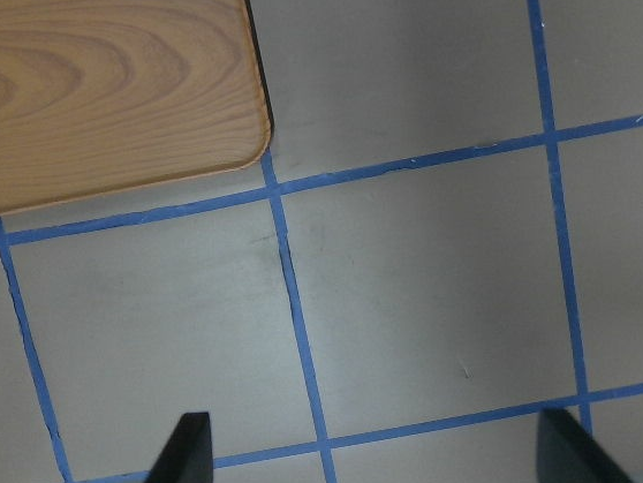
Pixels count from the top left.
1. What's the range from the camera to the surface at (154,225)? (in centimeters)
Approximately 47 centimeters.
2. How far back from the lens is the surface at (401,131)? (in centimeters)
Approximately 45 centimeters.
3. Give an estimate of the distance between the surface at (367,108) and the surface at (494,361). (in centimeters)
Approximately 25 centimeters.
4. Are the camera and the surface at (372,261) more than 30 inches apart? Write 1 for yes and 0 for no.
0
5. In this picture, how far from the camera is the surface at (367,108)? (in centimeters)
Approximately 45 centimeters.
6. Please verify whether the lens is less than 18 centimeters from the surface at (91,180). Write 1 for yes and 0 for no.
0
